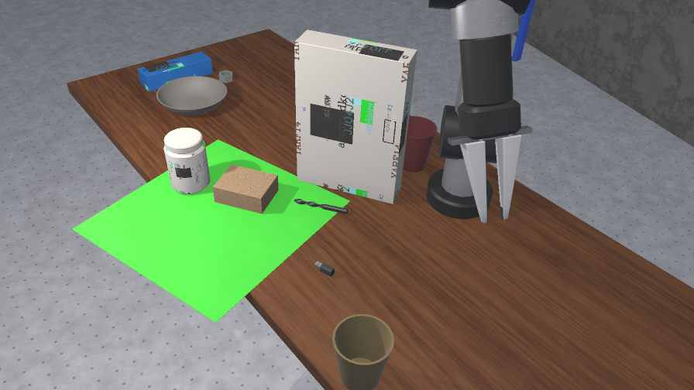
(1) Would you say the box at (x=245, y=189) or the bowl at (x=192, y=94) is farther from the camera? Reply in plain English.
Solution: Given the box at (x=245, y=189) and the bowl at (x=192, y=94), the farther one from the lens is the bowl.
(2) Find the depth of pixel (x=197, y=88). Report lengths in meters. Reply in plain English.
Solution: The distance between the lens and pixel (x=197, y=88) is 1.356 meters.
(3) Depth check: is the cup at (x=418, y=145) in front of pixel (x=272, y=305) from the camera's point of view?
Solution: No.
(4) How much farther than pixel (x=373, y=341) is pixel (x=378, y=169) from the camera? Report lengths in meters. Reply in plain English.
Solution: Pixel (x=378, y=169) is more remote from the camera than pixel (x=373, y=341) by 0.255 meters.
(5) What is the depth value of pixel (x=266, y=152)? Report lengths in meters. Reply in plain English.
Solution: The camera sees pixel (x=266, y=152) at a depth of 1.187 meters.
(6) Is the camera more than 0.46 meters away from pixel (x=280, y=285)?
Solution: Yes.
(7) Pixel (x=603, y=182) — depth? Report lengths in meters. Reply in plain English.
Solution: The camera sees pixel (x=603, y=182) at a depth of 2.525 meters.
